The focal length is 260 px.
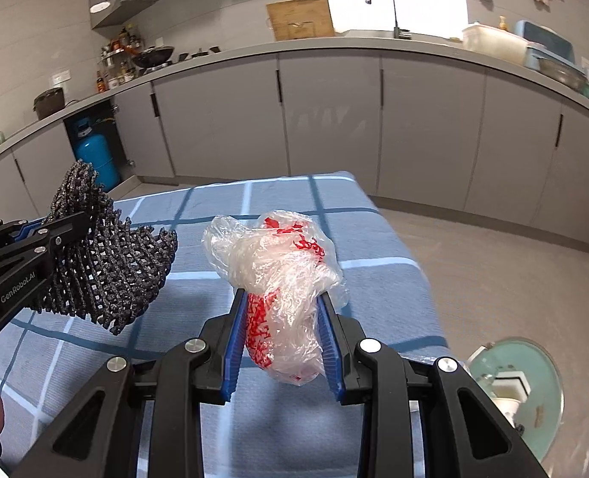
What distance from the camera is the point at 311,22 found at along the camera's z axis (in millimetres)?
1045

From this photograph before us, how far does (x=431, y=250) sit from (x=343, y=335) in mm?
1036

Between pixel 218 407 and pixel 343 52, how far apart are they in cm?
108.2

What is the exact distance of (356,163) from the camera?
3.602ft

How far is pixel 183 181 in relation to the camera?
1.56 m

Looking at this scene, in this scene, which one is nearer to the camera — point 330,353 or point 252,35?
point 330,353

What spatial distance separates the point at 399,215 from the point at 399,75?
626 millimetres

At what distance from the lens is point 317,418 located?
0.517 ft

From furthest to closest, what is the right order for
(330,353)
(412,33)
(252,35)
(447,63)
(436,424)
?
(252,35)
(412,33)
(447,63)
(330,353)
(436,424)

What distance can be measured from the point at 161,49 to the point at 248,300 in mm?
1882

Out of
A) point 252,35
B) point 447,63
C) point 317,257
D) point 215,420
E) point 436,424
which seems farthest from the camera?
point 252,35

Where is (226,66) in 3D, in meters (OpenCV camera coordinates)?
(-0.302, -0.791, 0.989)

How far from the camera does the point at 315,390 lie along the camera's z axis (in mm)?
175

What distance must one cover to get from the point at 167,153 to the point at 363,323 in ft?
5.31

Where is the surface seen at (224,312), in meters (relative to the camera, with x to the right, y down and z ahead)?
(-0.066, 0.070, 0.239)

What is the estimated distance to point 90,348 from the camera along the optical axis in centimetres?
19.5

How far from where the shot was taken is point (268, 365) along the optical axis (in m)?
0.10

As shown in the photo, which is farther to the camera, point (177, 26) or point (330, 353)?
point (177, 26)

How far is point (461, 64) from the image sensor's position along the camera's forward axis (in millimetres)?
656

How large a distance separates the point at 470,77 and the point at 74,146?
88.73 inches

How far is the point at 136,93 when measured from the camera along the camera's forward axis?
1.22m

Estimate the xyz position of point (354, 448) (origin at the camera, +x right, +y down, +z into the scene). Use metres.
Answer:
(0.044, 0.143, 0.135)

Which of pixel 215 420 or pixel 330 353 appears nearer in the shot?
pixel 330 353
